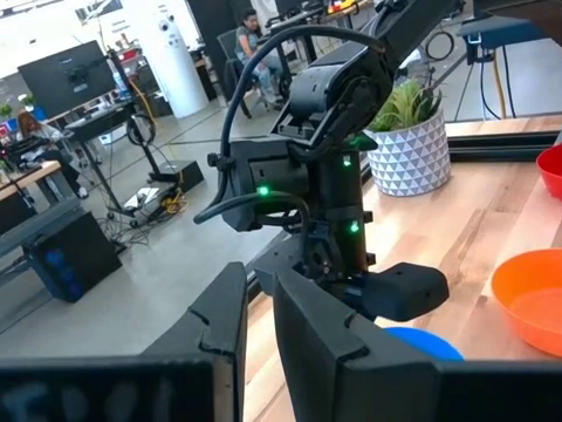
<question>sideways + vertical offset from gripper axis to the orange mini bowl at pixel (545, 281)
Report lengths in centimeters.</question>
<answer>Right: 33.1 centimeters; down: 14.9 centimeters</answer>
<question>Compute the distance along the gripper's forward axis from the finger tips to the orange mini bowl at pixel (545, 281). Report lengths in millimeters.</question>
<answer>261 millimeters</answer>
